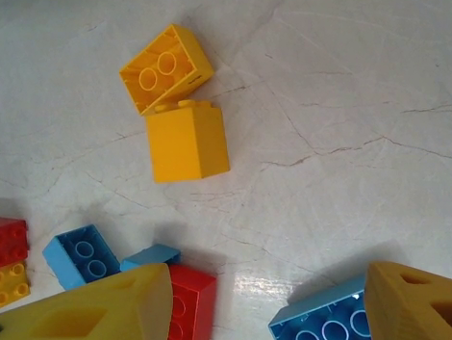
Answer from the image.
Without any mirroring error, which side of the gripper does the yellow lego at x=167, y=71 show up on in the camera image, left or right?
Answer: left
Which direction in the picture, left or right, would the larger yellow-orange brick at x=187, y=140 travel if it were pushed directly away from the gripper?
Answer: left
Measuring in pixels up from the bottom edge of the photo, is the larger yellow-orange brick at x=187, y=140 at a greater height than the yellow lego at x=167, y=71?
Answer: no
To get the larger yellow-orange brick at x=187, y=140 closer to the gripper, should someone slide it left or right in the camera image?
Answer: right
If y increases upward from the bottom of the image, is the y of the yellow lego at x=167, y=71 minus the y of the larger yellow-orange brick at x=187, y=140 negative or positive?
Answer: positive
